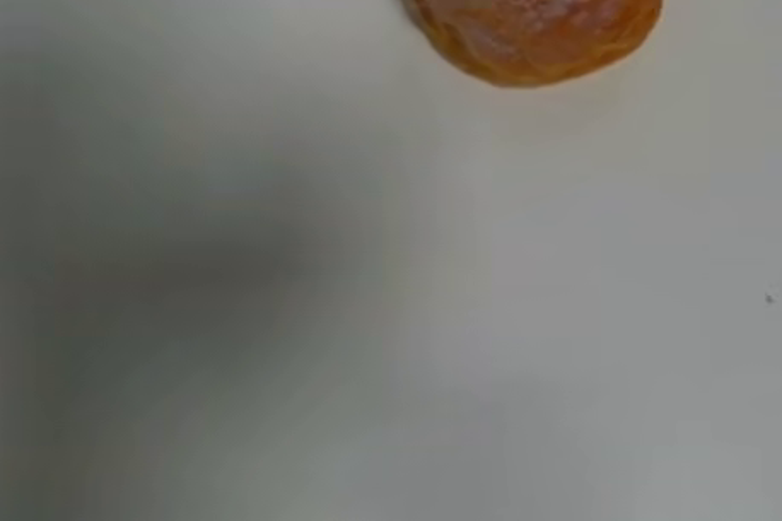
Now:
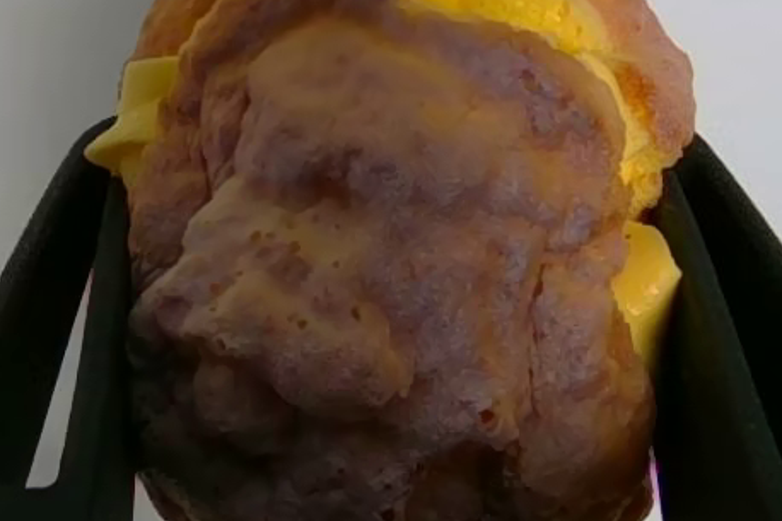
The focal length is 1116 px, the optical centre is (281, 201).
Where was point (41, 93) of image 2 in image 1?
out of view
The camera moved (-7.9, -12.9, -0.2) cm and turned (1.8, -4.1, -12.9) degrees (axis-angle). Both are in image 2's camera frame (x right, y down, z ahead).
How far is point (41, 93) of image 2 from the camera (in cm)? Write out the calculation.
Match in image 1: out of view, so can't triangulate
Estimated depth ≈ 39.9 cm
